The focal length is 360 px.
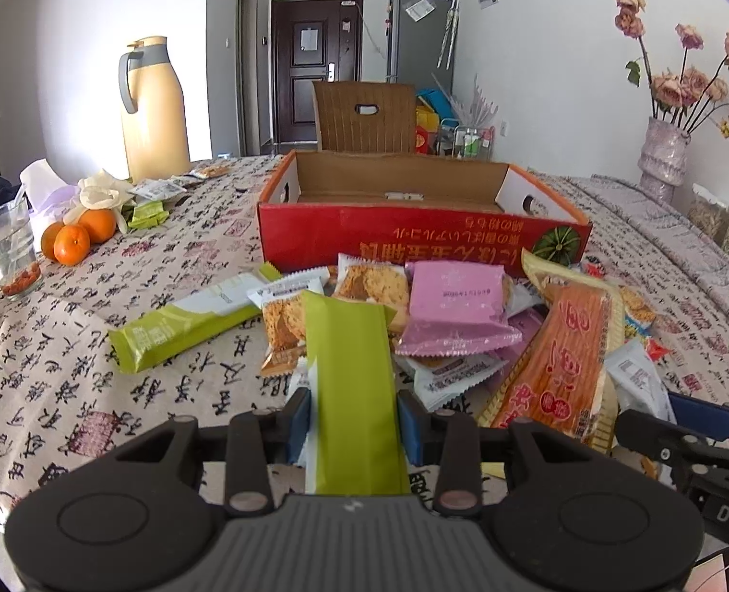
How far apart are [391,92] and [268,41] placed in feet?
12.375

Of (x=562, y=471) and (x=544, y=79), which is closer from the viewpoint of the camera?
(x=562, y=471)

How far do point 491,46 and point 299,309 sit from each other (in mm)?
2458

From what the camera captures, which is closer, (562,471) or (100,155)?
(562,471)

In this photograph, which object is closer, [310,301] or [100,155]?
[310,301]

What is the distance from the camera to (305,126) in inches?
175.17

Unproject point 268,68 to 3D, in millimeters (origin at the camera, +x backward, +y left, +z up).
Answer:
(-3911, 1226, 3001)

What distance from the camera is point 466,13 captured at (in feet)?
6.977

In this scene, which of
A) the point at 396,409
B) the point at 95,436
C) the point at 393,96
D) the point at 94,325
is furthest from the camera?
the point at 393,96

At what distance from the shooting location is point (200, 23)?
1.922 meters

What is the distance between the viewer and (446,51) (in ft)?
8.351

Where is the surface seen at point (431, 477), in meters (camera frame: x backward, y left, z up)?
(-0.171, -0.036, -0.096)

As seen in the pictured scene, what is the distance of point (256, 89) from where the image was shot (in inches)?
137.85

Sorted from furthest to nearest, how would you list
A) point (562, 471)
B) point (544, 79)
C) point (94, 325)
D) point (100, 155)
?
point (100, 155) > point (544, 79) > point (94, 325) > point (562, 471)

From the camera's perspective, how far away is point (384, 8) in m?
3.543

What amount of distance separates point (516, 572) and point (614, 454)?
20.3 centimetres

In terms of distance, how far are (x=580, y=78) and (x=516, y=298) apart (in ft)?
4.592

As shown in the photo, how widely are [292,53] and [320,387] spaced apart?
507.0cm

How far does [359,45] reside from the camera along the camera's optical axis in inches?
153.40

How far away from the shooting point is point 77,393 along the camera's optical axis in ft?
0.634

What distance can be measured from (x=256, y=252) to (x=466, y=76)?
108.44 inches

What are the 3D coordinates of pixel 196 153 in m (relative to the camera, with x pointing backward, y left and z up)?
(-2.530, 1.355, 1.176)

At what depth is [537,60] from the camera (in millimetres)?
1332
